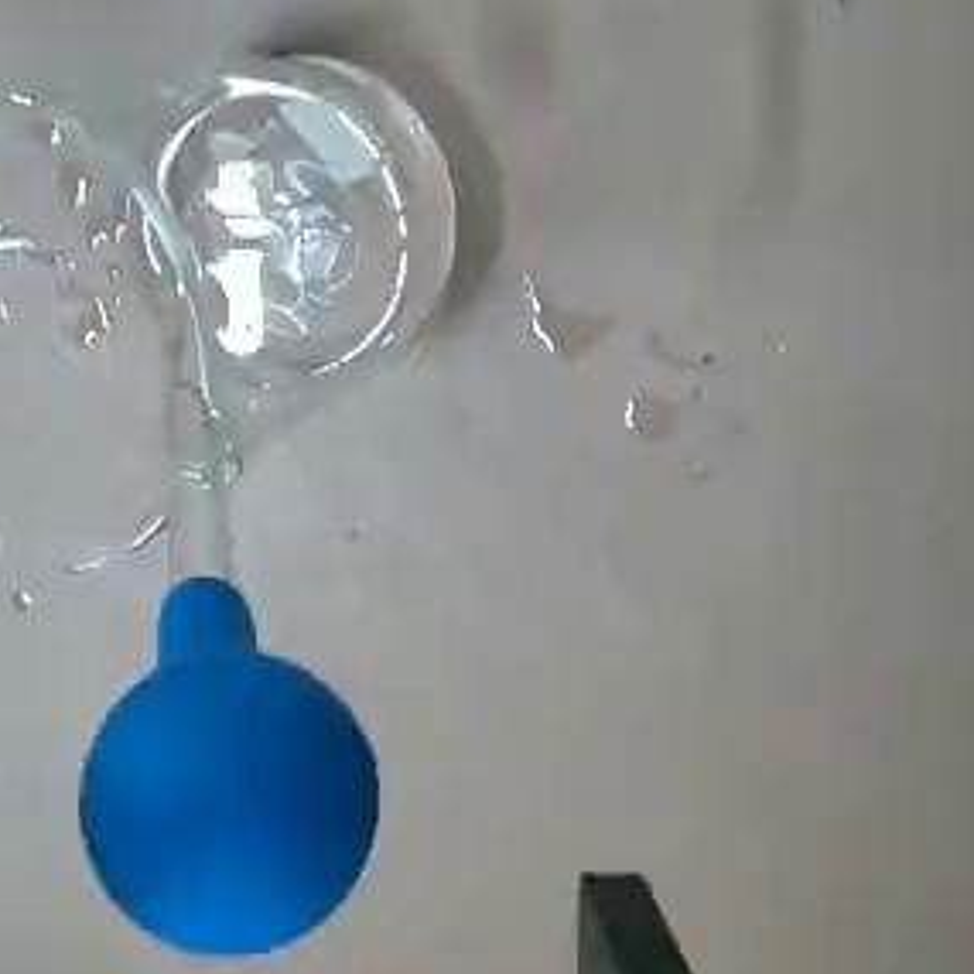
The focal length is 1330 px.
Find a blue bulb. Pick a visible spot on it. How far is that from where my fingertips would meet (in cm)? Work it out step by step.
Where the fingertips would meet: at (256, 903), depth ~ 15.6 cm
Blue bulb: at (230, 777), depth ~ 14.1 cm
Ahead = object depth - fingertip depth = 14.1 - 15.6 = -1.5 cm
Right of the fingertips ~ -0.2 cm
Down from the fingertips ~ -1.9 cm
Total distance = sqrt(ahead**2 + right**2 + down**2) = sqrt((-1.5)**2 + (-0.2)**2 + (-1.9)**2) = 2.4 cm
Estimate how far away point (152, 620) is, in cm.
40.9
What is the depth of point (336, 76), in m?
0.32
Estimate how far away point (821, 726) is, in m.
0.32
